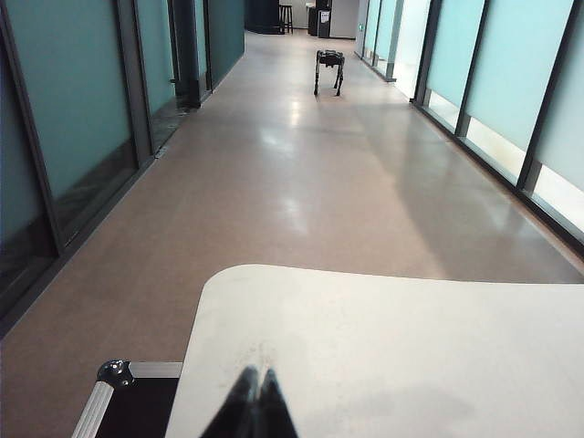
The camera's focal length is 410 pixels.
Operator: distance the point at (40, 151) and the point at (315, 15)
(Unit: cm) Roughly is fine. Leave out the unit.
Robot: 697
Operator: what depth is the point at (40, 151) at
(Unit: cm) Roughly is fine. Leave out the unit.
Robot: 154
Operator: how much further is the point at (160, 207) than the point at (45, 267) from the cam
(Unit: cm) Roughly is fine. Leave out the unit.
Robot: 59
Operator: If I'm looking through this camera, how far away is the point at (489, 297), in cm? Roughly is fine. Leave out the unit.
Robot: 40
